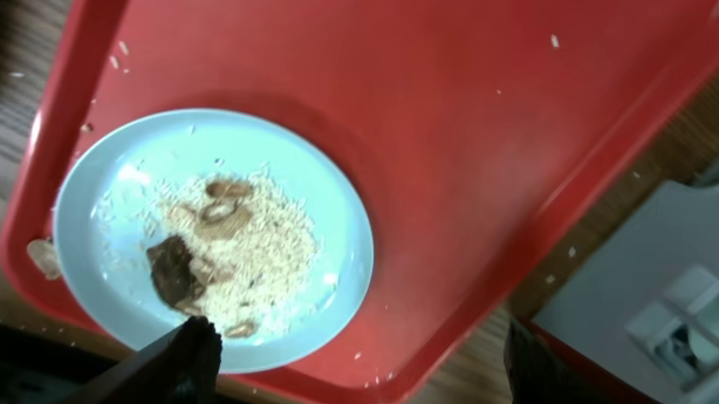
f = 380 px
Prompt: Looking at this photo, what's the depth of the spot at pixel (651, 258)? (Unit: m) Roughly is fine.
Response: Roughly 0.24 m from the viewpoint.

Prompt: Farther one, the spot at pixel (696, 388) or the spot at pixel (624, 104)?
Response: Farther: the spot at pixel (624, 104)

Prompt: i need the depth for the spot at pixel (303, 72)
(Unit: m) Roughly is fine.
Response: Around 0.21 m.

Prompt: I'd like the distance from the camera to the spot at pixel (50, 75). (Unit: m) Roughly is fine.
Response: That's 0.19 m.

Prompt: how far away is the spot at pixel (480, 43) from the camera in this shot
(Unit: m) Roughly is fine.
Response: 0.21 m or so.

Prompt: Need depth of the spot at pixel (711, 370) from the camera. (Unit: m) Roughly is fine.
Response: 0.20 m.

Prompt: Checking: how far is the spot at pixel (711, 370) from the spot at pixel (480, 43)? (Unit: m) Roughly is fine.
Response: Looks like 0.22 m.

